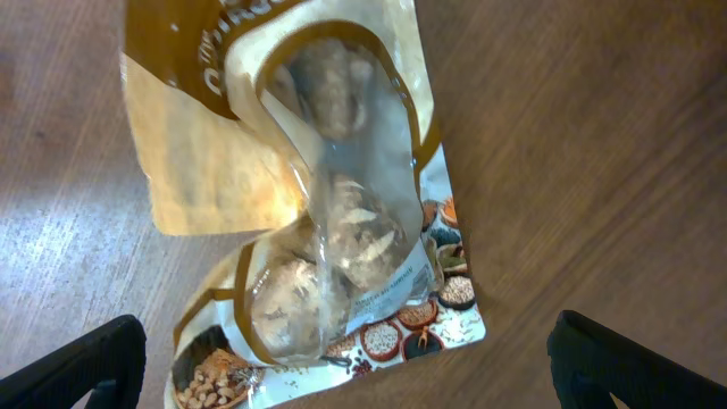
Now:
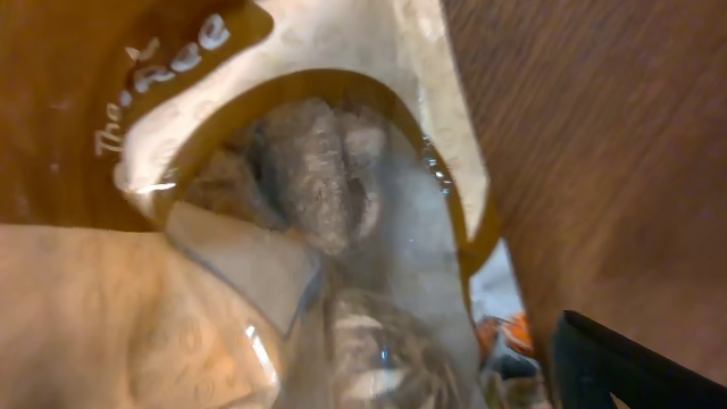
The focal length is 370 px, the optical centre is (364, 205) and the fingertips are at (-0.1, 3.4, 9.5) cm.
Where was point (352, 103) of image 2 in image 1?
[356, 44]
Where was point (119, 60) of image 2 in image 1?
[215, 3]
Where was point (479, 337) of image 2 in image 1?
[424, 211]
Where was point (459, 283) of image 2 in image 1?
[412, 174]
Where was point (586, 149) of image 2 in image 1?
[498, 92]
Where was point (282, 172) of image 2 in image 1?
[310, 82]
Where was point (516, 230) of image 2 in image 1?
[451, 144]
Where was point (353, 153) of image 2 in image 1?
[354, 76]
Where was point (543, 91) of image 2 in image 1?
[474, 52]
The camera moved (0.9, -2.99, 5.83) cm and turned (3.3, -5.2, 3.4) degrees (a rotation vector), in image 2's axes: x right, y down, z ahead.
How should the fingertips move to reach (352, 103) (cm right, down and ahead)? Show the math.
In image 1: (356, 44)
Lens distortion: small
Without the rotation = (356, 44) rotated by (-3.3, 5.2, -3.4) degrees = (381, 68)
Shift in y = 68 − 103 = -35 px
Pixels from centre = 68 − 205 = -137 px
Depth = (focal length × move down − pixels from centre × move ahead) / shift = (370 × (-2.99) − (-137) × 5.83) / (-35) = (-1106.3 − (-798.71)) / (-35) = -307.59 / (-35) = 8.8 cm
Right of the camera = (x − centre x) × depth / focal length = (352 − 364) × 8.8 / 370 = -0.3 cm
Down from the camera = (y − centre y) × depth / focal length = (103 − 205) × 8.8 / 370 = -2.4 cm
Offset = (right, down, depth) − fingertips = (-0.3, -2.4, 8.8) − (-0.1, 3.4, 9.5) = (-0.2, -5.8, -0.7) cm
Is that point where the fingertips would close? no
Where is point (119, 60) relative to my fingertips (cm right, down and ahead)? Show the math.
In image 1: (215, 3)
Lens distortion: small
Without the rotation = (215, 3) rotated by (-3.3, 5.2, -3.4) degrees = (246, 43)
Shift in x = 246 − 119 = 127 px
Pixels from centre = 246 − 364 = -118 px
Depth = (focal length × move right − pixels from centre × move ahead) / shift = (370 × 0.9 − (-118) × 5.83) / 127 = (333 − (-687.94)) / 127 = 1020.94 / 127 = 8.0 cm
Right of the camera = (x − centre x) × depth / focal length = (119 − 364) × 8.0 / 370 = -5.3 cm
Down from the camera = (y − centre y) × depth / focal length = (60 − 205) × 8.0 / 370 = -3.1 cm
Offset = (right, down, depth) − fingertips = (-5.3, -3.1, 8.0) − (-0.1, 3.4, 9.5) = (-5.2, -6.5, -1.5) cm
Is that point where the fingertips would close? no
